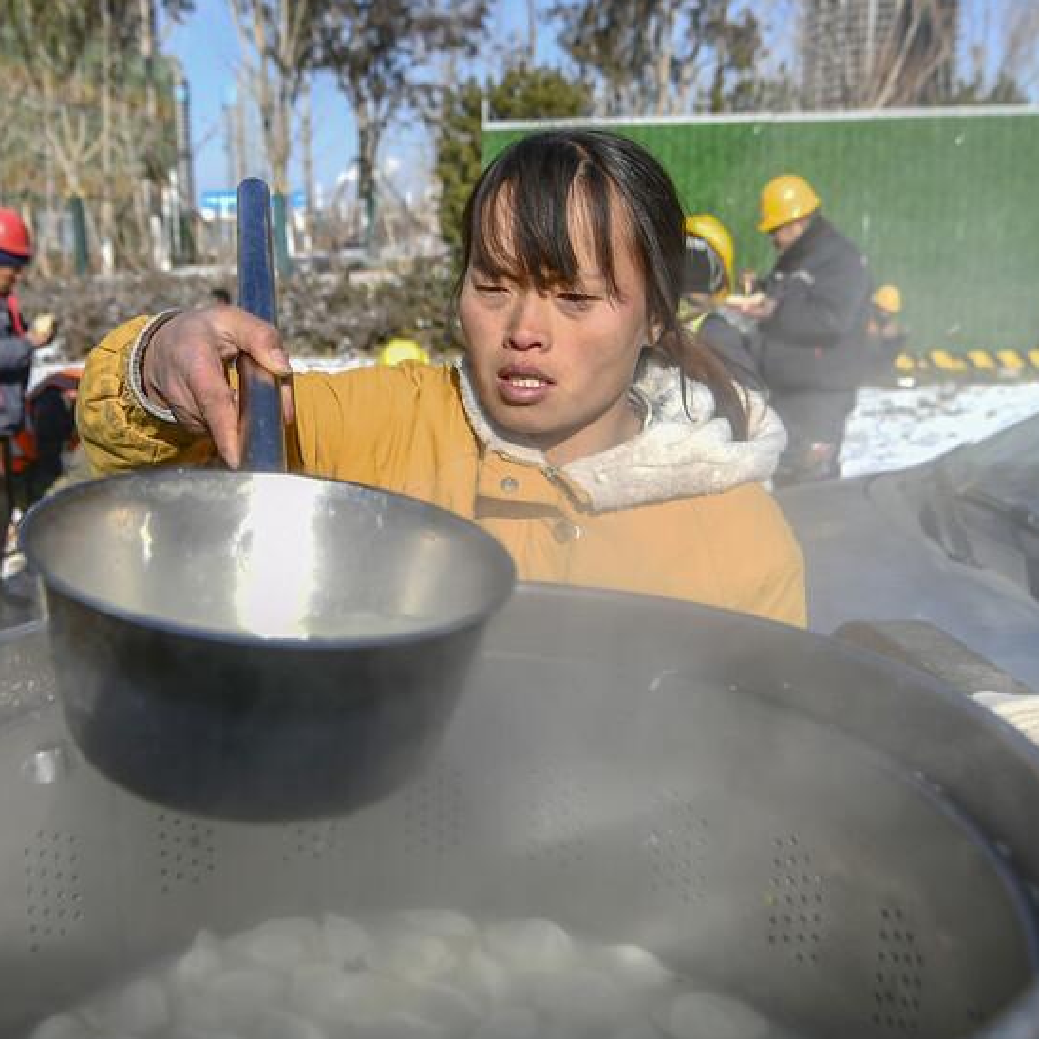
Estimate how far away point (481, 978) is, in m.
1.501
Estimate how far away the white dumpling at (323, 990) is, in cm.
146.5
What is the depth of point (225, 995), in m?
1.473
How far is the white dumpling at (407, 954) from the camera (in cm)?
154.3
